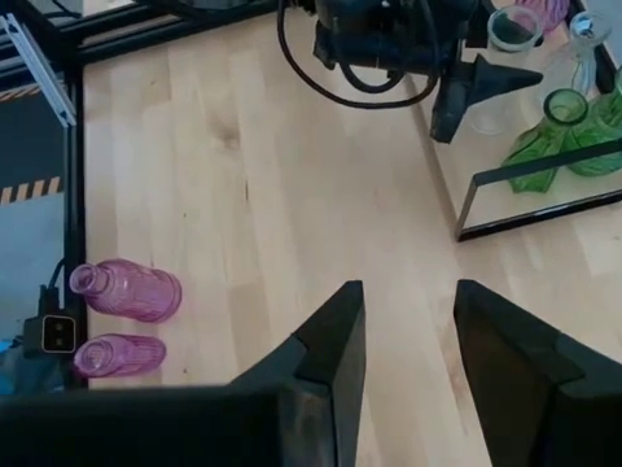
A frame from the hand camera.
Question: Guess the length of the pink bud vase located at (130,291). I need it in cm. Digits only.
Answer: 13.0

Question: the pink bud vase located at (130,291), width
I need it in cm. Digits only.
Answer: 5.8

